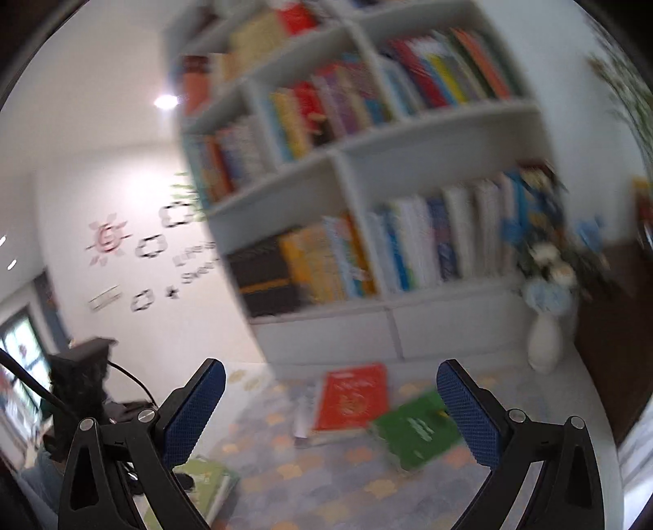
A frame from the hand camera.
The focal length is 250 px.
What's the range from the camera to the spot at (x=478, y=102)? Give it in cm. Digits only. 37.2
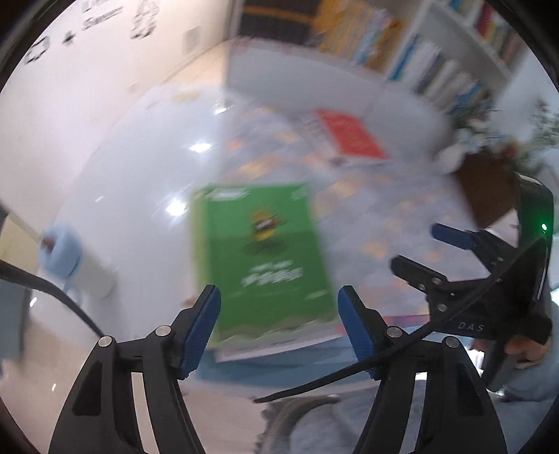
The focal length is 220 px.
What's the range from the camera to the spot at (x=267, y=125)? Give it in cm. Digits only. 50.5
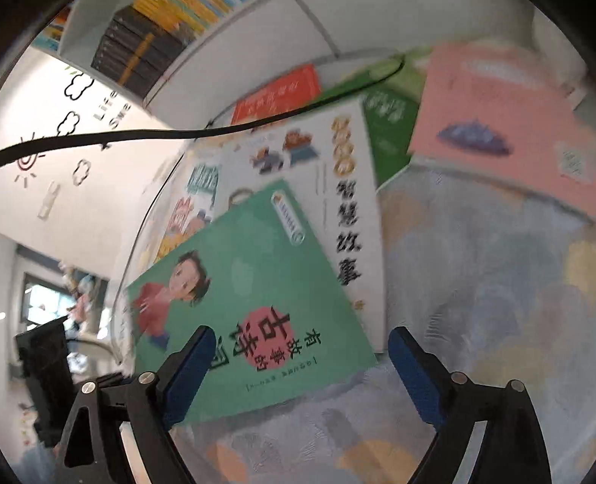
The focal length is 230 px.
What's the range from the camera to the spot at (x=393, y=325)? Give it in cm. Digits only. 11.8
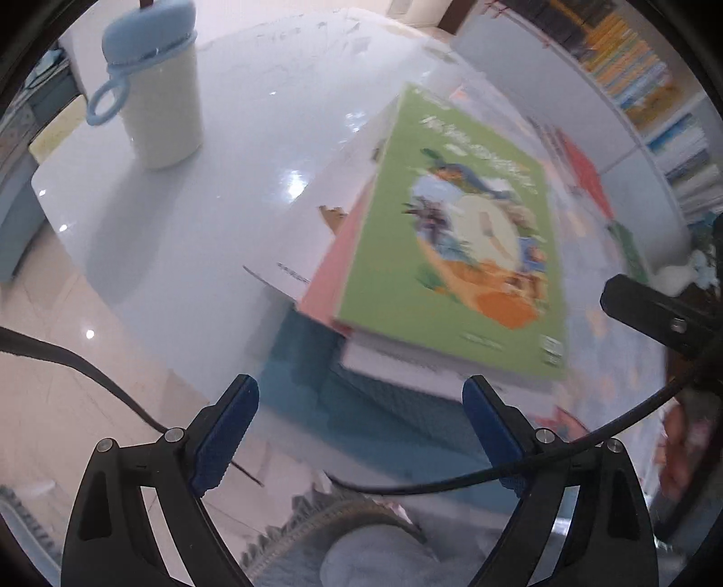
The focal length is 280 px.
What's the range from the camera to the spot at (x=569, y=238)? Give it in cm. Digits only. 29.4
